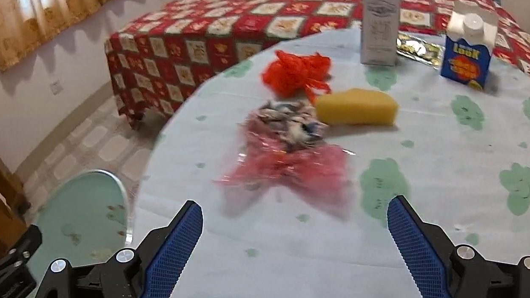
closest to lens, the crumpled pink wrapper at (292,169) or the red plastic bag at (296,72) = crumpled pink wrapper
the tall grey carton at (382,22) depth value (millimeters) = 333
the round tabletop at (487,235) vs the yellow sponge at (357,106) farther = yellow sponge
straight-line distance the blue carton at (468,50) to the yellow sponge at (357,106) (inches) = 8
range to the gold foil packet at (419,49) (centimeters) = 37
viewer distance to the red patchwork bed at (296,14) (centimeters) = 60
